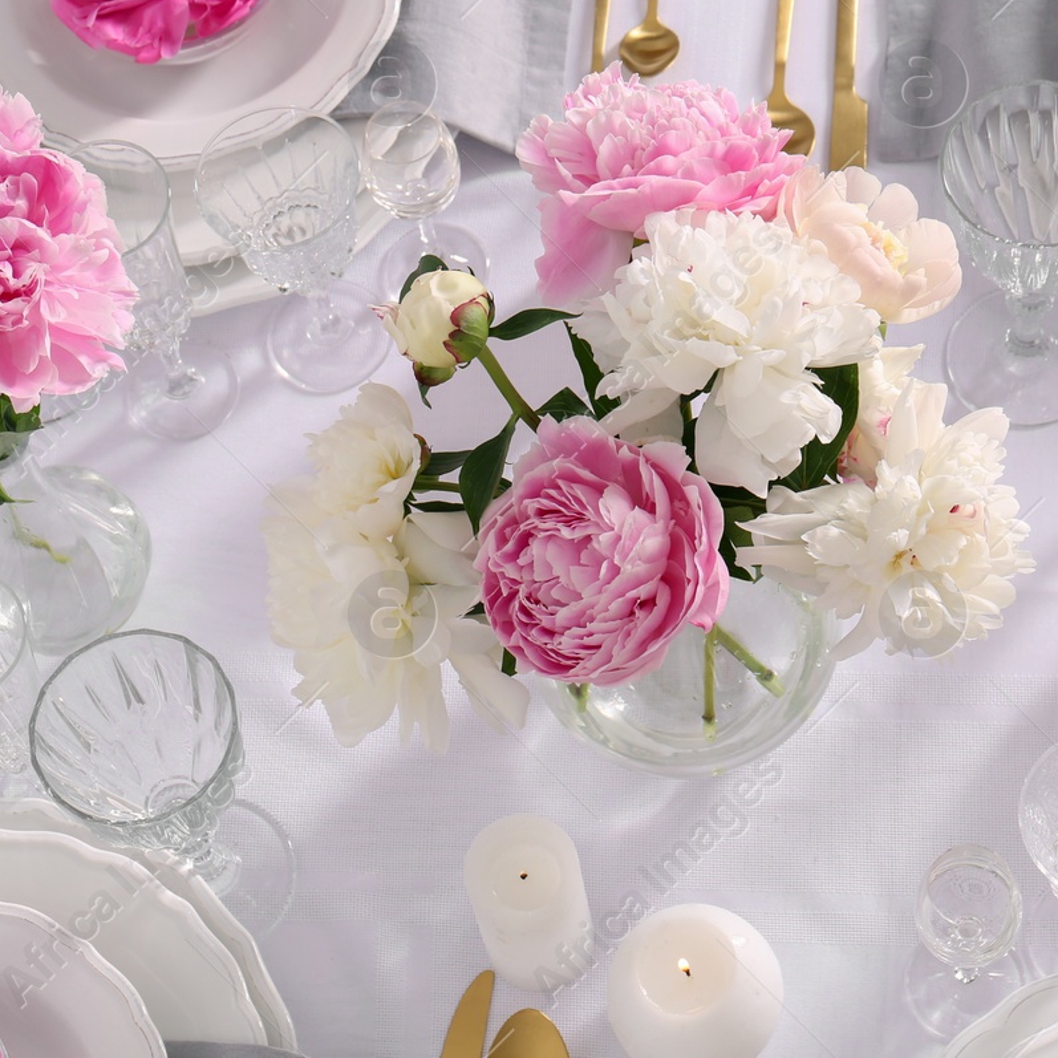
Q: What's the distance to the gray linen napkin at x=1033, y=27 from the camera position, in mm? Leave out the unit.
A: 1255
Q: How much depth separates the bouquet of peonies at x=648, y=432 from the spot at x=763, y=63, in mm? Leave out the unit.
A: 371
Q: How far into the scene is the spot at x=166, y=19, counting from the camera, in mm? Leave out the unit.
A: 1229
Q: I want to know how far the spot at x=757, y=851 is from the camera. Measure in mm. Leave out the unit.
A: 1095
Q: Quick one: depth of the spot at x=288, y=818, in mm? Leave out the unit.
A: 1104
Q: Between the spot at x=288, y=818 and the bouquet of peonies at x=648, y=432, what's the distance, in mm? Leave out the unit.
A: 314
